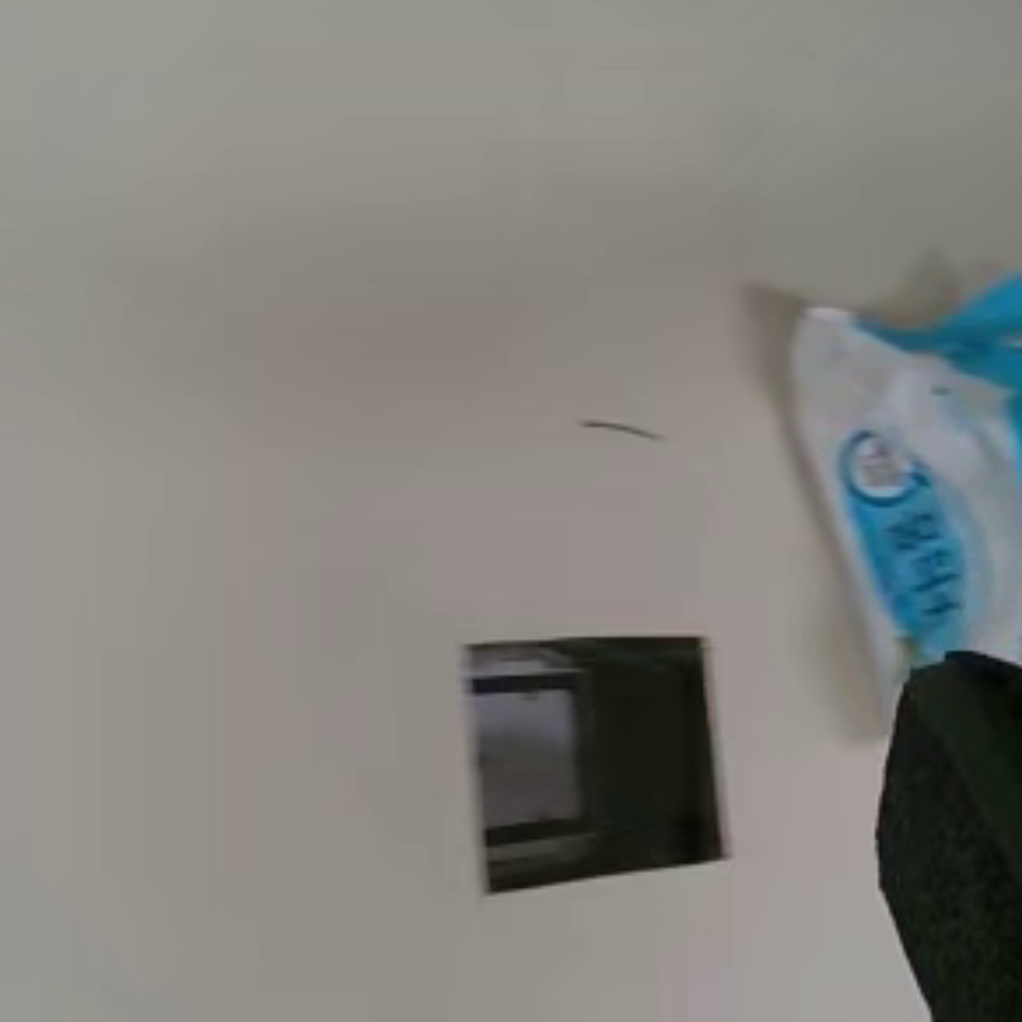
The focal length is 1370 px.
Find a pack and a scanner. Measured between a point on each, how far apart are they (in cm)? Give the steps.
Pack: at (999, 502), depth ~ 35.2 cm
Scanner: at (596, 764), depth ~ 35.2 cm
Gap across the image ~ 12.4 cm
Depth gap = 35.2 - 35.2 = 0.0 cm
Total distance = sqrt(gap across the image**2 + depth gap**2) = sqrt(12.4**2 + 0.0**2) = 12.4 cm
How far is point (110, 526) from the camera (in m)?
0.31
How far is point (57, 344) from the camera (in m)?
0.31
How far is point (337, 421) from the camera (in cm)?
33.7
